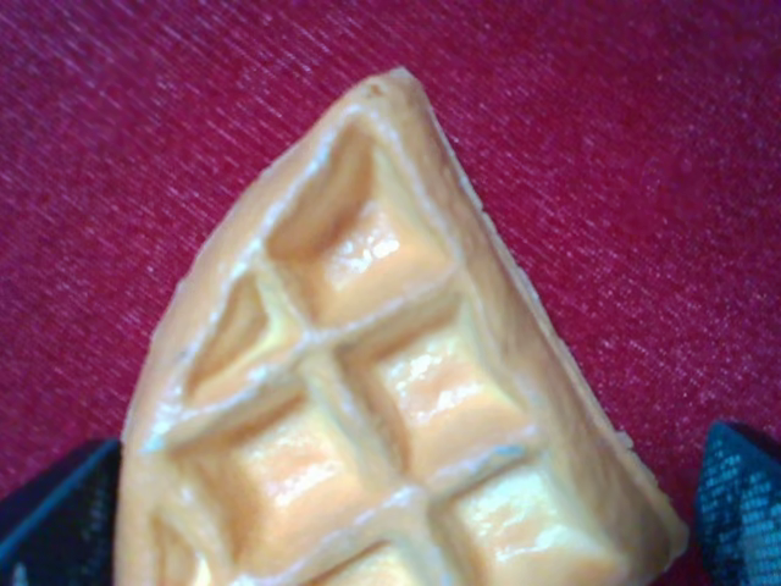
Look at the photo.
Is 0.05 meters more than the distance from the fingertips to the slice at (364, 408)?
yes

